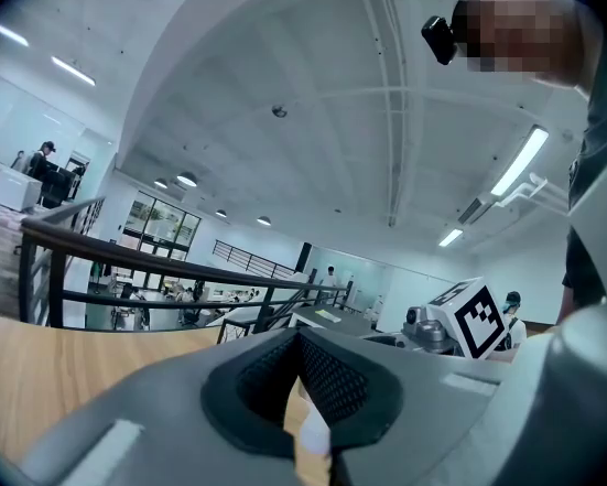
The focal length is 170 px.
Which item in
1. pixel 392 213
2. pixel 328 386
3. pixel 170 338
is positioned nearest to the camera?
pixel 328 386

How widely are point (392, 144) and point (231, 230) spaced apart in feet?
20.377

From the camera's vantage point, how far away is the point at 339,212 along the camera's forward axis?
5328 millimetres

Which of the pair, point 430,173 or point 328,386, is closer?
point 328,386

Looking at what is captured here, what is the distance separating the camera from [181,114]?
2.559 metres

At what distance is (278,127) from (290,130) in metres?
0.238

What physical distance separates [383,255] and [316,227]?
237.6cm

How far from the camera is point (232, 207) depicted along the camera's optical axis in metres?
6.621

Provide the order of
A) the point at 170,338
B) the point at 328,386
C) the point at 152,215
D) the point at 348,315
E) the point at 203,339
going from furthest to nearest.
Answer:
the point at 152,215, the point at 348,315, the point at 203,339, the point at 170,338, the point at 328,386

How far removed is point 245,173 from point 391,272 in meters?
5.362

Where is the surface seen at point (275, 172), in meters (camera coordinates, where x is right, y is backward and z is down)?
(-0.730, -4.247, -1.902)

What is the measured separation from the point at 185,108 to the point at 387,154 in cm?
408.0

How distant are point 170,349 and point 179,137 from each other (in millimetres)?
5054

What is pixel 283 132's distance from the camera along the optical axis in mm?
2877

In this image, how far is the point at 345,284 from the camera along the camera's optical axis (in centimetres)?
535.7

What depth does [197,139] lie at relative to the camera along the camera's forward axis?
3.334 meters

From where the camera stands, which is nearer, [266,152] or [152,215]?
[266,152]

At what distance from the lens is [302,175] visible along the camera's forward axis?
13.581 ft

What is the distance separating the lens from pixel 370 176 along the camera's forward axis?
3.372m

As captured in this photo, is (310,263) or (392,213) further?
(310,263)

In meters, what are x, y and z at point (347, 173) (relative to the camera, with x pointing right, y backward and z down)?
(0.995, -3.548, -1.567)

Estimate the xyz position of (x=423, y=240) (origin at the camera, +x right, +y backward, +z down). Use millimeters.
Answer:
(3680, -4495, -87)

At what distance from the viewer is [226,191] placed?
19.392ft
